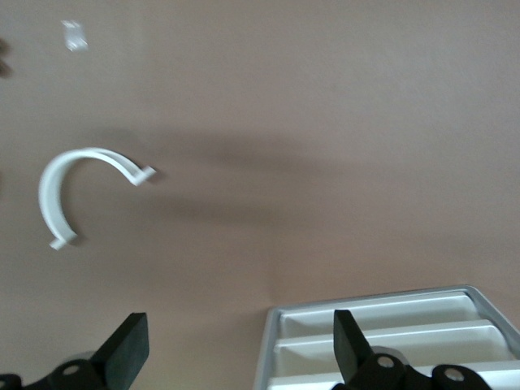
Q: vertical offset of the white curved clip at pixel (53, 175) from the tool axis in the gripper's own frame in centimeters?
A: 7.1 up
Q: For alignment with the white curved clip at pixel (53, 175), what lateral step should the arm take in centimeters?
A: 28.0 to the left
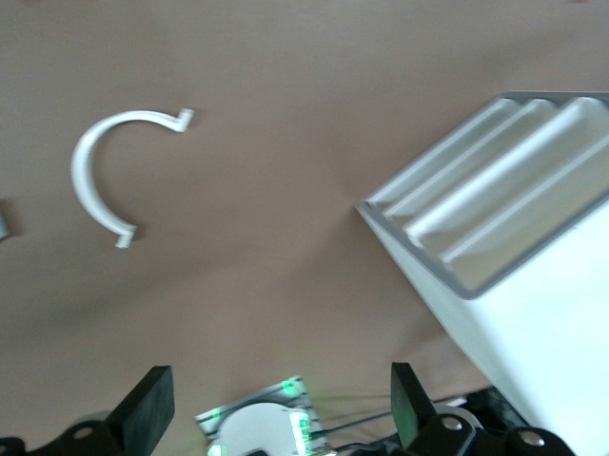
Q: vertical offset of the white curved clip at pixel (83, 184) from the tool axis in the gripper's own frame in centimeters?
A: 9.5 up
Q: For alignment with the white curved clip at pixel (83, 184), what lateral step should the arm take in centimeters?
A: 25.9 to the left
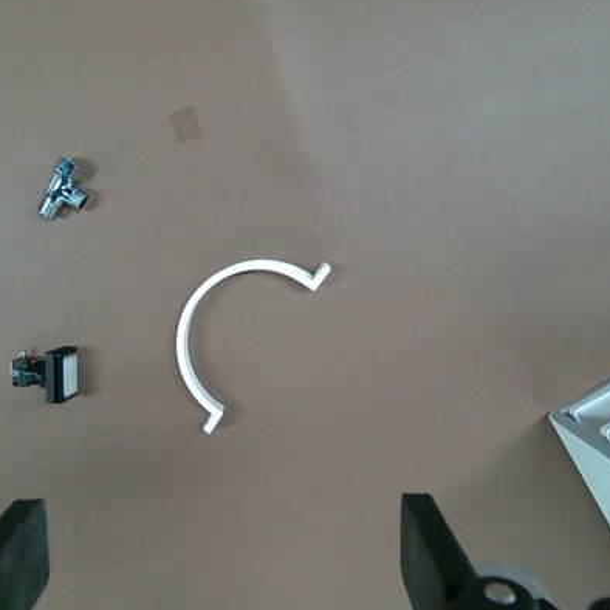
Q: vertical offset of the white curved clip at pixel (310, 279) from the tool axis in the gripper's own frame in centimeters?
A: 3.0 up
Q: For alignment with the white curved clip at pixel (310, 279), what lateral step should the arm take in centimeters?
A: 5.2 to the right
